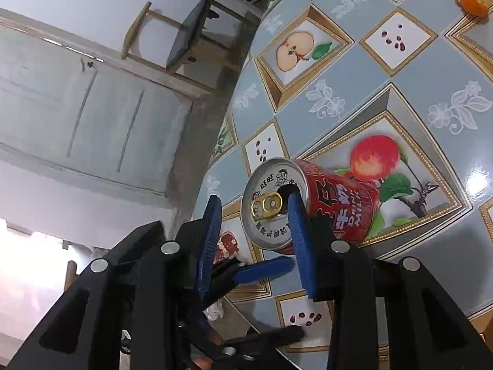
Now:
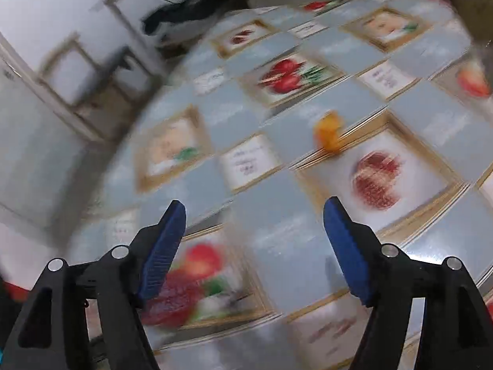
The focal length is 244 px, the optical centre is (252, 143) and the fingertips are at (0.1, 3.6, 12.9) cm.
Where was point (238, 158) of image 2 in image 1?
[385, 38]
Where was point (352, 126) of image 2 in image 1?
out of view
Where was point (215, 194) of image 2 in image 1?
[373, 78]
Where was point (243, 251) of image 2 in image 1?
[421, 133]
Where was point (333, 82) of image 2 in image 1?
out of view
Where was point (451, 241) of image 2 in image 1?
out of view
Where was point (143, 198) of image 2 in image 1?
[284, 109]
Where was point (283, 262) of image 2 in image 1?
[468, 139]
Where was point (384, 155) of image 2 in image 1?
out of view
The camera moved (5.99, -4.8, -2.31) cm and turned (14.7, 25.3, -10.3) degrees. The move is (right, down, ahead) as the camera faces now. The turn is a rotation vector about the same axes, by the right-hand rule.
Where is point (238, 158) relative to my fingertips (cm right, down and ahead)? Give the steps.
In image 1: (385, 38)
Lens distortion: too large to triangulate
Estimated depth ≈ 29.5 cm
Right of the camera = (x − centre x) × depth / focal length = (238 − 252) × 29.5 / 244 = -1.7 cm
Down from the camera = (y − centre y) × depth / focal length = (158 − 143) × 29.5 / 244 = 1.8 cm
From the fingertips = (right, down, depth) − fingertips = (-1.7, 1.8, 29.5) − (0.1, 3.6, 12.9) = (-1.8, -1.8, 16.6) cm
Between the fingers? no
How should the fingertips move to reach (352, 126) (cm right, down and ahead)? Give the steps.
In image 1: out of view, so can't triangulate
Estimated depth ≈ 25.7 cm
Right of the camera ≈ 11.1 cm
Down from the camera ≈ -1.8 cm
From the fingertips = (right, down, depth) − fingertips = (11.1, -1.8, 25.7) − (0.1, 3.6, 12.9) = (11.0, -5.4, 12.8) cm
Between the fingers? no
